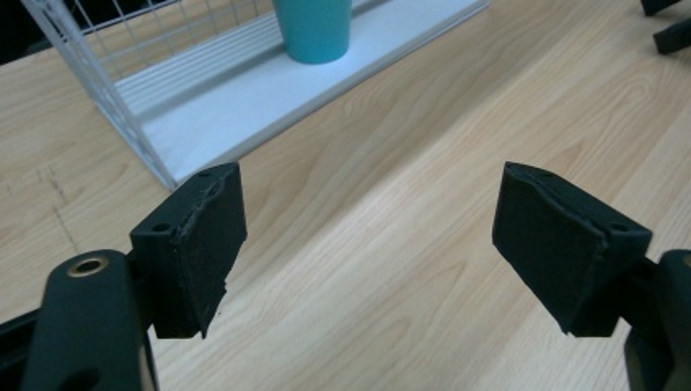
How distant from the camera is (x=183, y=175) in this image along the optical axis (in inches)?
9.78

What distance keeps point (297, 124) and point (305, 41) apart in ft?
0.259

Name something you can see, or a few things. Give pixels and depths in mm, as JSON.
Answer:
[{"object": "cup", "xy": [313, 28], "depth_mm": 295}]

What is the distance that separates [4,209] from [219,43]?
0.228 metres

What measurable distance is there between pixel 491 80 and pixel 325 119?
155mm

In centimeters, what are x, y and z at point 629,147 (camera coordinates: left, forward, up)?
(-21.0, 25.9, 3.6)

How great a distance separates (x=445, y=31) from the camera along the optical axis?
0.373 metres

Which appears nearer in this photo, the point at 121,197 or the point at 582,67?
the point at 121,197

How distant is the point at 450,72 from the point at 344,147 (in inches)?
5.40

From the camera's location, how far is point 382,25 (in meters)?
0.364

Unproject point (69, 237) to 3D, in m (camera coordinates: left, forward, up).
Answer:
(0.179, 0.227, -0.027)

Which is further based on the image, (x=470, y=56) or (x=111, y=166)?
(x=470, y=56)

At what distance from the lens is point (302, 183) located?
0.816ft

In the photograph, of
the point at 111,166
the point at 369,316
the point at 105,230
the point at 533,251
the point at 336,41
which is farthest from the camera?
the point at 336,41

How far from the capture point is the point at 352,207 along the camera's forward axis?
0.234m

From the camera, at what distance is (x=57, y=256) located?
21.9cm

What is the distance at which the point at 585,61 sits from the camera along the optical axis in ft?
1.083

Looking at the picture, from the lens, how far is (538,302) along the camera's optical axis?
191 mm
